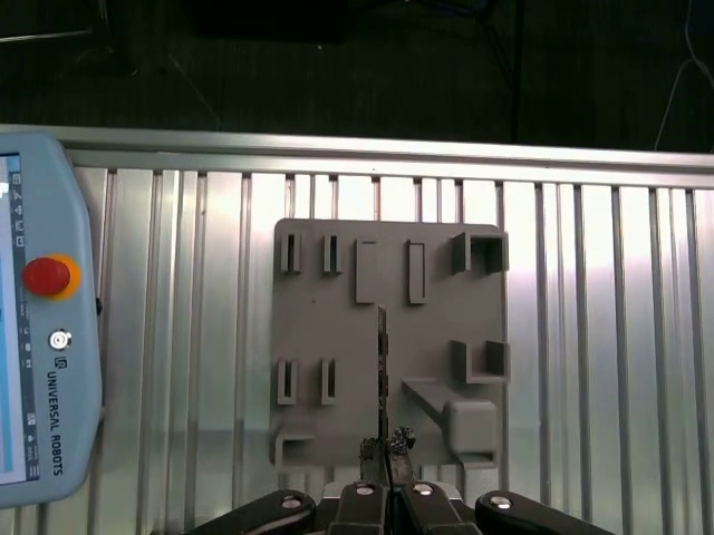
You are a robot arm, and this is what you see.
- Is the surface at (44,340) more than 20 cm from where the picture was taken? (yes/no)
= yes
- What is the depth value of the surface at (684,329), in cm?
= 42.3
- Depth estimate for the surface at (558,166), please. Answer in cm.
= 42.7
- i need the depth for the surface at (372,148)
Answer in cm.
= 41.1
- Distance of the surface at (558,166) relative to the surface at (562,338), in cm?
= 16.6
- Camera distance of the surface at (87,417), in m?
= 0.340
